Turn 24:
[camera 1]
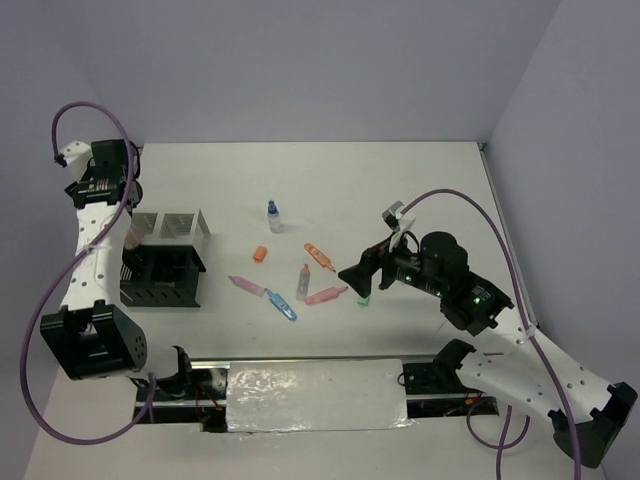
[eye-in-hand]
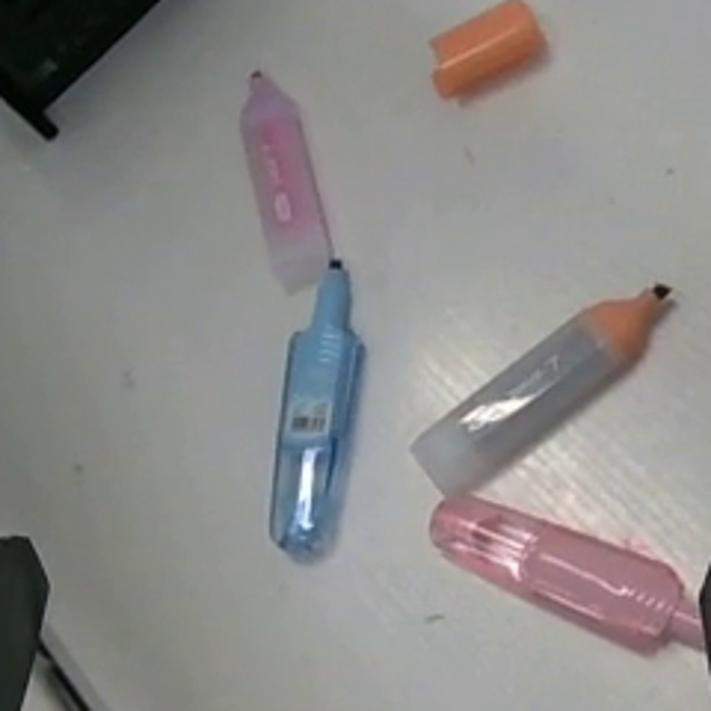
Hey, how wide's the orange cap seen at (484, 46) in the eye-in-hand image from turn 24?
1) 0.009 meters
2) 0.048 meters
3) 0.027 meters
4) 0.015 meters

3

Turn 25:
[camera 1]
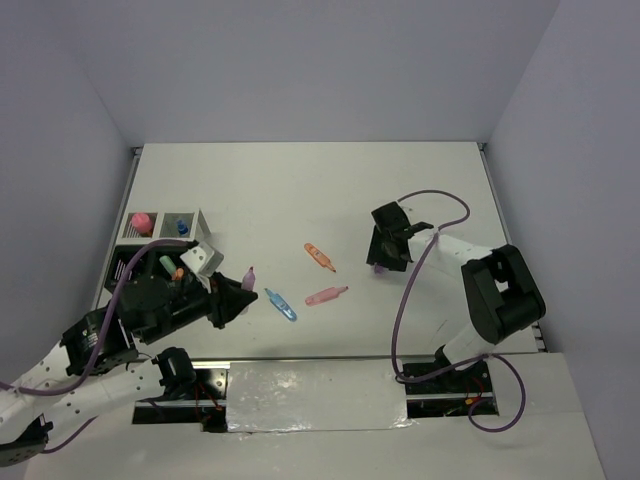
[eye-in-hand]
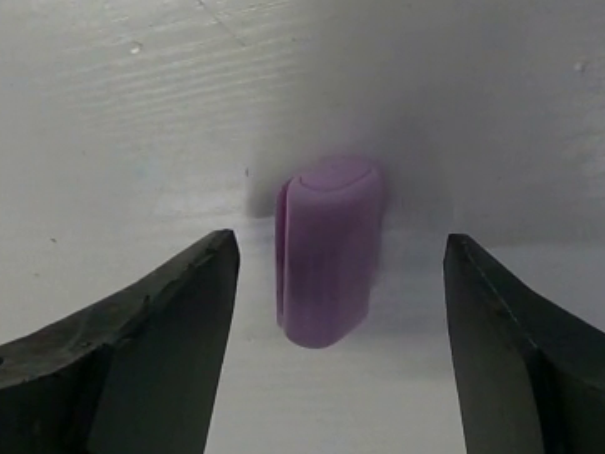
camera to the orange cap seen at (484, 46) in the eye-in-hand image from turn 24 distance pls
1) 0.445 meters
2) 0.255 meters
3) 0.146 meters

1

